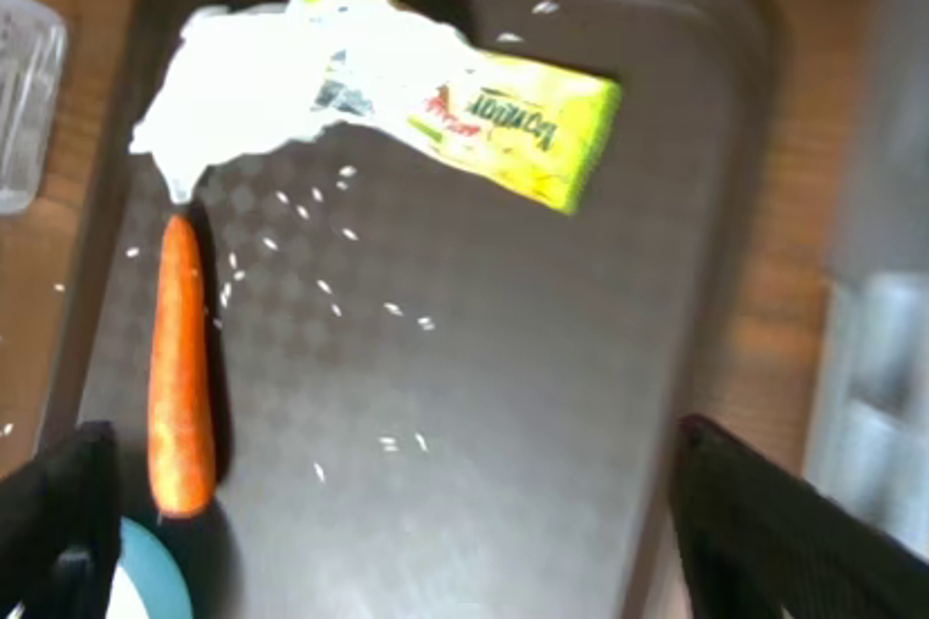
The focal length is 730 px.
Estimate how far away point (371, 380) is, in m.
0.329
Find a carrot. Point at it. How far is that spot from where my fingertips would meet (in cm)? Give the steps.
Where the fingertips would meet: pixel (397, 481), depth ≈ 9.5 cm
Carrot: pixel (178, 404), depth ≈ 33.1 cm
Forward = object depth − fingertip depth = 33.1 − 9.5 = 23.6 cm
Right of the fingertips ≈ -10.0 cm
Down from the fingertips ≈ 5.2 cm
Straight-line distance = √(forward² + right² + down²) = √(23.6² + (-10.0)² + 5.2²) = 26.2 cm
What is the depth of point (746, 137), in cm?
29.0
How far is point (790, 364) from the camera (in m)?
0.281
